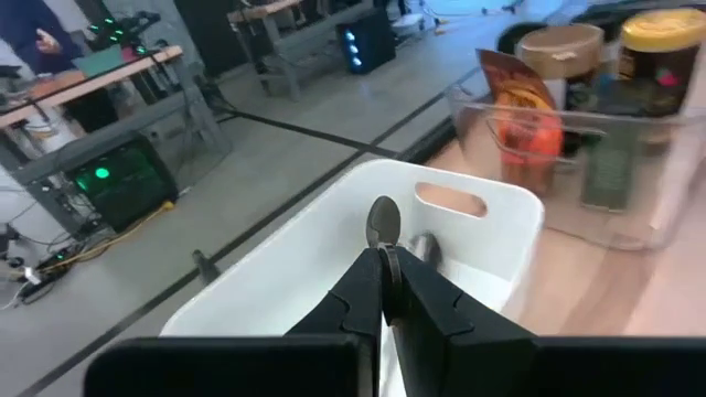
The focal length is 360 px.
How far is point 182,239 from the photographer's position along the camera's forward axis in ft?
6.622

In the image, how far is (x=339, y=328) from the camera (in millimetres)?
60

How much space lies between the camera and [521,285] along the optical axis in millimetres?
198

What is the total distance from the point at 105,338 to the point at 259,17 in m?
2.690

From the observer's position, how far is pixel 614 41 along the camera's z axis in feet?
1.060

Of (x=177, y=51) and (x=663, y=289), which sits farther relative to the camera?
(x=177, y=51)

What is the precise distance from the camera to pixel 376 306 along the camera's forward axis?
6.9cm

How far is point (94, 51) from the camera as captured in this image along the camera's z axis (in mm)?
2437

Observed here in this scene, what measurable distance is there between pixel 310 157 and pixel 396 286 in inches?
94.40

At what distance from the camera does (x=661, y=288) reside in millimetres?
222

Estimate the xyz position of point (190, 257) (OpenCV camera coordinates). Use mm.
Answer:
(-864, 289, 1862)

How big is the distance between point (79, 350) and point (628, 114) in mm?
2020

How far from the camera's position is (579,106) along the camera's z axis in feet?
0.967

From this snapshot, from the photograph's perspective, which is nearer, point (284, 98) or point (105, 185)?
point (105, 185)

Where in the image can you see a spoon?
[383, 221]

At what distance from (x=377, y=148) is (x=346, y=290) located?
2250mm

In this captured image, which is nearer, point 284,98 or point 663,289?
point 663,289

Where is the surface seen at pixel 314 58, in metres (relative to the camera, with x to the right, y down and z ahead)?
(-0.459, -1.626, 4.042)
